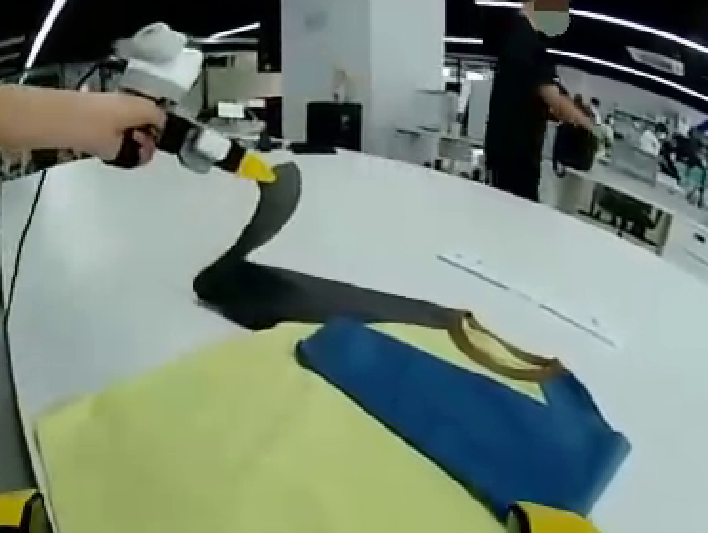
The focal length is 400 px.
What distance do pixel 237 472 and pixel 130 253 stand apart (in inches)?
17.45

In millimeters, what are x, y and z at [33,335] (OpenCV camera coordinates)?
(-352, 69, 340)

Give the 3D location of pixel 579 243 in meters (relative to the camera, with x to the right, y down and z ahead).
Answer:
(0.495, -0.062, 0.786)

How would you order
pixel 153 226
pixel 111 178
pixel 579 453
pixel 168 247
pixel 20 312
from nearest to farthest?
pixel 579 453 < pixel 20 312 < pixel 168 247 < pixel 153 226 < pixel 111 178

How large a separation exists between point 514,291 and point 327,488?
0.404 m

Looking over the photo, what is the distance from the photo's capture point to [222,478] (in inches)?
9.17

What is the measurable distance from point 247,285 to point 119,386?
21.4 cm

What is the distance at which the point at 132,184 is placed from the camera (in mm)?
956

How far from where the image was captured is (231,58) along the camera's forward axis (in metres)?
5.575

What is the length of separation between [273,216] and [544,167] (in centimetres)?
222.1

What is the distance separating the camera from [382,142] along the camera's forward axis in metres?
2.970

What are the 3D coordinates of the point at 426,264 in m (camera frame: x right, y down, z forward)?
(0.107, -0.004, 0.589)

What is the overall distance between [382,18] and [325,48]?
0.520m

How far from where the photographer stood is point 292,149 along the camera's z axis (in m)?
1.405

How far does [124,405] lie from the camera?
0.906ft

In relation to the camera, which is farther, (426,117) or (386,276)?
(426,117)

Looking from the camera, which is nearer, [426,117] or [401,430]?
[401,430]

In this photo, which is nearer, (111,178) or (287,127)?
(111,178)

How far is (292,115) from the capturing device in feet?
10.632

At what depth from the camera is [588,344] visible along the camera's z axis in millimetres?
434

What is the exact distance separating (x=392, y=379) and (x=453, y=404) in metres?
0.059

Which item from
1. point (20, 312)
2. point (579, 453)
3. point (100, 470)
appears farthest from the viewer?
point (20, 312)

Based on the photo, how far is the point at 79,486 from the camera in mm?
198
